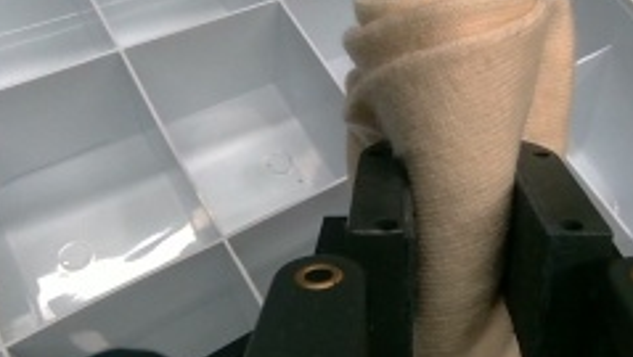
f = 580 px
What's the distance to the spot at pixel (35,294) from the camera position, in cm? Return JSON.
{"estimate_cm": 22}

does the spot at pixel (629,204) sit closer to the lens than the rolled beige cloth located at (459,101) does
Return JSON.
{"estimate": false}

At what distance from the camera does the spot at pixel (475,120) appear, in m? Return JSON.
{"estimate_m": 0.08}

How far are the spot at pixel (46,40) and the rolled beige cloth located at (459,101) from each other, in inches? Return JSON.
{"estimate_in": 9}

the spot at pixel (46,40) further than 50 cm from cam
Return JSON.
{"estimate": false}

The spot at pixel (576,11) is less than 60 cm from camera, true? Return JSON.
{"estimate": true}

